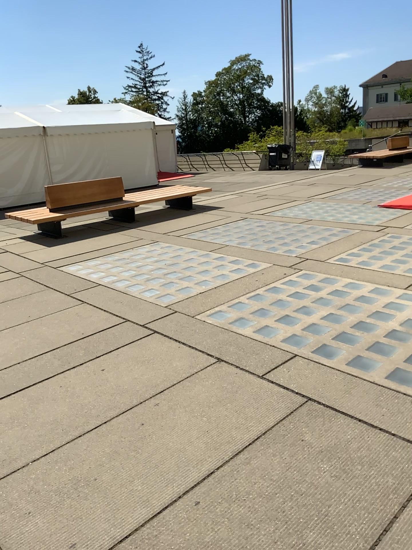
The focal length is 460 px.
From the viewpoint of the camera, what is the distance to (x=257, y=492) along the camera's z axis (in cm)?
203

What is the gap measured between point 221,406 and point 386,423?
0.91 metres

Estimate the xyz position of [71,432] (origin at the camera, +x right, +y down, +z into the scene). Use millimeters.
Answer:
(-749, 907, 2545)

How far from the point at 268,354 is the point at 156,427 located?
1015mm

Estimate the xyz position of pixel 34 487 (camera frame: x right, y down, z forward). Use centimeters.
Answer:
(-80, 103, 214)

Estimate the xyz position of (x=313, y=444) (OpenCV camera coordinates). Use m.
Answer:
(0.55, 0.89, 2.31)

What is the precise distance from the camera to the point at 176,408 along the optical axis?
2693mm

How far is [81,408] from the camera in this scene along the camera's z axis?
2.76m

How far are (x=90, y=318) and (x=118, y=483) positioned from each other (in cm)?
218

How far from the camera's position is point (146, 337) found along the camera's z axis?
366 centimetres

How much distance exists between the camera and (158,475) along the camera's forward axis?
2.17 metres

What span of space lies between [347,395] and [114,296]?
2.66m

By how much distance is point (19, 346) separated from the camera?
3.64m

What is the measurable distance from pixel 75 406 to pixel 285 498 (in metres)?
1.41

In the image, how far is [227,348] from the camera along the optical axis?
3352 millimetres

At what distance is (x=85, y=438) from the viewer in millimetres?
2482

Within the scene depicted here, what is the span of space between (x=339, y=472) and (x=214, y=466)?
581 millimetres

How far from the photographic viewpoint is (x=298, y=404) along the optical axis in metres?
2.65
